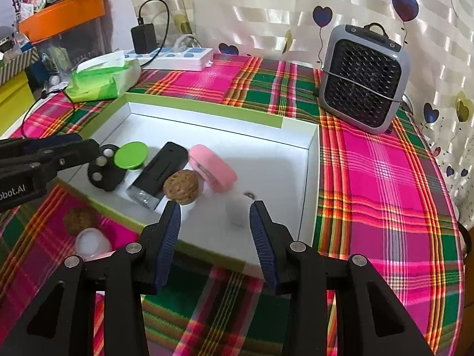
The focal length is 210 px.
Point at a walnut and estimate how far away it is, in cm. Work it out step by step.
Location: (181, 187)
Edges: (170, 176), (197, 197)
Size in the image = √((197 - 170)² + (197 - 176)²) = 34 px
Physical size ≈ 2.8 cm
Depth = focal length · physical size / size in the image = 210 · 2.8 / 34 = 17.3 cm
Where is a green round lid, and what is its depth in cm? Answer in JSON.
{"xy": [131, 156], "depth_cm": 18.2}
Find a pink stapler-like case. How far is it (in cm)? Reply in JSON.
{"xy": [213, 170], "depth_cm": 17.7}
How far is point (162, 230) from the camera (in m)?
0.090
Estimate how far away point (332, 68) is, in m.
0.231
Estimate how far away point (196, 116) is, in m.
0.244
